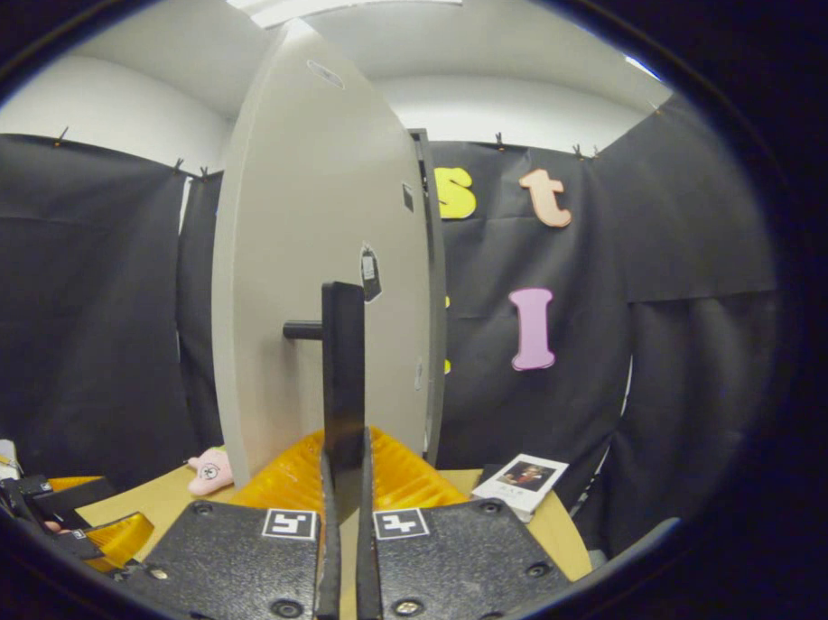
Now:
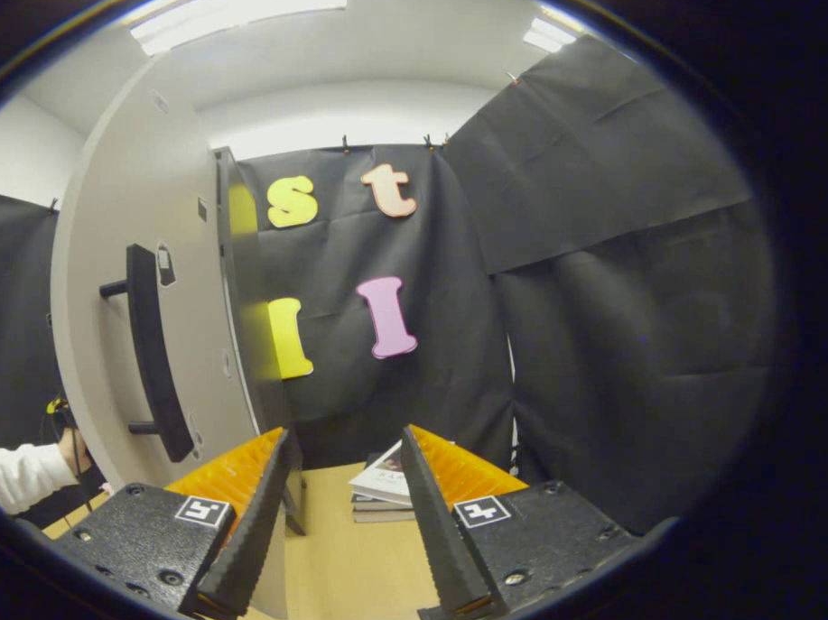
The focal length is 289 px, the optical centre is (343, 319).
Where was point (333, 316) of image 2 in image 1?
[481, 319]
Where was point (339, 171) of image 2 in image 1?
[496, 169]
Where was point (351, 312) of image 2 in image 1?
[499, 318]
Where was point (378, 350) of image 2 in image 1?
[518, 362]
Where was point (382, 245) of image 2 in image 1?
[536, 254]
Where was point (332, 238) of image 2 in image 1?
[488, 238]
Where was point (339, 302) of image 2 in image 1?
[489, 306]
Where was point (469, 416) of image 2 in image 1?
[575, 439]
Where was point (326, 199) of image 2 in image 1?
[484, 197]
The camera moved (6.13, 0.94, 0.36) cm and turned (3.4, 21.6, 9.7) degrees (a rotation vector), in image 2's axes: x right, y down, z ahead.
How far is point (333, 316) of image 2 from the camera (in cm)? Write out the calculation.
Same point in image 1: (481, 319)
Lens distortion: too large to triangulate
Estimated depth ≈ 44.8 cm
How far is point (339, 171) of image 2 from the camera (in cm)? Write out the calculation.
Same point in image 1: (496, 169)
Lens distortion: too large to triangulate
Estimated depth ≈ 47.4 cm
